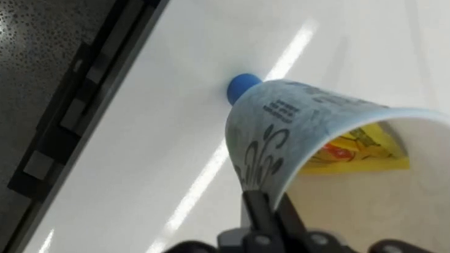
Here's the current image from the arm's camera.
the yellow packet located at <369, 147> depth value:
21 cm.
